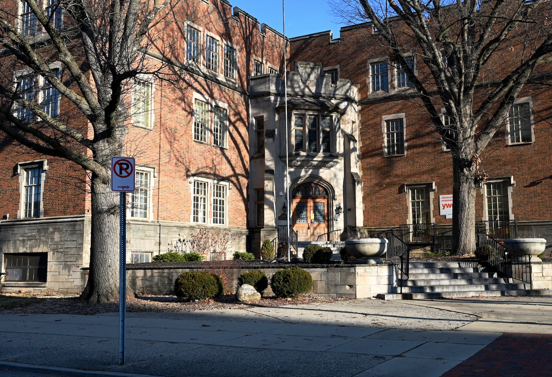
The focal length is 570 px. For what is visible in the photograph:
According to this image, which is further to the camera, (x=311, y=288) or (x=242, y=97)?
(x=242, y=97)

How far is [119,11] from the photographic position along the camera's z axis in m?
15.7

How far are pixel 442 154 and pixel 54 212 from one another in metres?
18.3

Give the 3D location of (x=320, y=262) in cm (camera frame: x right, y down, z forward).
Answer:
(141, 236, 1805)

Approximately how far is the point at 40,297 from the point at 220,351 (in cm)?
1126

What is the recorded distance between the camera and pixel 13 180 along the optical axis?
2376 cm

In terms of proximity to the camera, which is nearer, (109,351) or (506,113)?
(109,351)

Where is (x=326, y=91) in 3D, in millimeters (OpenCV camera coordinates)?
(2648, -5074, 29398)

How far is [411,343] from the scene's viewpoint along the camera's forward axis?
28.4 feet

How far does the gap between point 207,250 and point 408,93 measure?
513 inches

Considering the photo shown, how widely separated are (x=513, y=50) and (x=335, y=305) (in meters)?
18.6

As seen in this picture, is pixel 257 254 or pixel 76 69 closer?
pixel 76 69

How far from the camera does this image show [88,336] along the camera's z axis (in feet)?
33.8

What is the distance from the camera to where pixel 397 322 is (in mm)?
11012

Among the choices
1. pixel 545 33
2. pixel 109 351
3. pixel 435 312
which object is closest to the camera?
pixel 109 351

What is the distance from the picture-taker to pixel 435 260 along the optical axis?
19.9 metres

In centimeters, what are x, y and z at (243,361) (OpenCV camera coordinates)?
(-45, 235, 776)

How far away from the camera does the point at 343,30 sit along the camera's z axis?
32432mm

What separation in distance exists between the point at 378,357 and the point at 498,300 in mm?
9055

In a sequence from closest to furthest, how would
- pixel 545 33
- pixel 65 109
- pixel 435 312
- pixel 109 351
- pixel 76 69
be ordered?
1. pixel 109 351
2. pixel 435 312
3. pixel 76 69
4. pixel 545 33
5. pixel 65 109

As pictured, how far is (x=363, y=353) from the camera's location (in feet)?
26.4

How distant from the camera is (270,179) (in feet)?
93.4

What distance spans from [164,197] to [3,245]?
6737 millimetres
